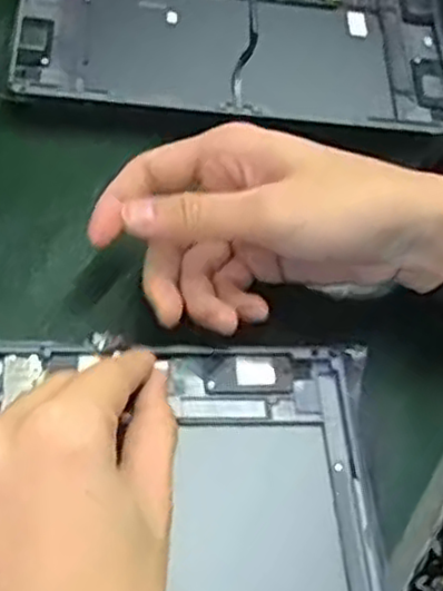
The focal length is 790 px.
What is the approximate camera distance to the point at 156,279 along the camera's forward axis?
351 mm

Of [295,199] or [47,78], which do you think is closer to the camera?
[295,199]

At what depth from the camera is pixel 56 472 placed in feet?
0.719

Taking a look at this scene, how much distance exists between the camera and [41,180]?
42.5 centimetres

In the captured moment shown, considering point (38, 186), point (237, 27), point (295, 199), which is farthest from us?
point (237, 27)

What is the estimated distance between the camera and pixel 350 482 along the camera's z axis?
33.8 centimetres

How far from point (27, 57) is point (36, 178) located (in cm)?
7.1

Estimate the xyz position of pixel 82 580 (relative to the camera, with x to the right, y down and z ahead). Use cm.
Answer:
(-3.9, 8.1, 21.7)

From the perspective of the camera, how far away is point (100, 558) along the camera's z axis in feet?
0.719

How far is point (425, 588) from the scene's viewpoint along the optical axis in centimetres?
94.4

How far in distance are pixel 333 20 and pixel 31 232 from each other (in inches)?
9.45

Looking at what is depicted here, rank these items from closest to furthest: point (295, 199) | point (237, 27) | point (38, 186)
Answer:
point (295, 199) → point (38, 186) → point (237, 27)

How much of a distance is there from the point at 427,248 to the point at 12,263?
20.2 cm

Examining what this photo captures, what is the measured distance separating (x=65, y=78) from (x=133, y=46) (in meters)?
0.052

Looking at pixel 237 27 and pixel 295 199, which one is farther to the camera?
pixel 237 27

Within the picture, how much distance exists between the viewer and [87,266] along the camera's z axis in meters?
0.390

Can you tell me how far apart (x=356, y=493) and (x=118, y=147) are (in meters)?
0.222

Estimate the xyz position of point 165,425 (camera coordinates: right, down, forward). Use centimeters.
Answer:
(-2.1, 4.9, 29.3)

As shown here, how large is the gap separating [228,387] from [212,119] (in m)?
0.162

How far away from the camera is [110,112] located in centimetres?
43.5

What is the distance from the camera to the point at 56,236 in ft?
1.328

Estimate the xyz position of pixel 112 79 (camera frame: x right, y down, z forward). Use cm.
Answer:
(-6.2, -12.1, 44.6)
